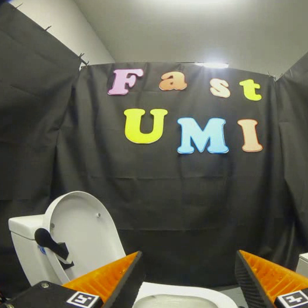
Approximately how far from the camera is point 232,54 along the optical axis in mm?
2631

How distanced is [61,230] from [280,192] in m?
1.29

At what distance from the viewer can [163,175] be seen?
1247 millimetres

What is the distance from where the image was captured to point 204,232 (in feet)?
3.51

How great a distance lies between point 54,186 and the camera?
1234 mm

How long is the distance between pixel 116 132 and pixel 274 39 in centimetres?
280.1

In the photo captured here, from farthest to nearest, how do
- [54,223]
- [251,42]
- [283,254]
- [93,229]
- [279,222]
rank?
[251,42] → [279,222] → [283,254] → [93,229] → [54,223]

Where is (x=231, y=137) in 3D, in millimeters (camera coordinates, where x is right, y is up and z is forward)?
(565, 149, 1328)

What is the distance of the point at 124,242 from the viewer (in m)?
1.08

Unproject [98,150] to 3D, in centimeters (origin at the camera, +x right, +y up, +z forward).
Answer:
(-40.8, 3.6, 136.3)

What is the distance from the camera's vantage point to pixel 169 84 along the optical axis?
5.228 feet

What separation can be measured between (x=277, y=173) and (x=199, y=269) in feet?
3.07

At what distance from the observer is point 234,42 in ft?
7.83

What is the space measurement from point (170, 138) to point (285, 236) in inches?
44.01

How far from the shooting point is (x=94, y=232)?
572mm

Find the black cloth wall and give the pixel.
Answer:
[190,202]

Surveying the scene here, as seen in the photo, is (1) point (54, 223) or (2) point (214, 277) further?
(2) point (214, 277)
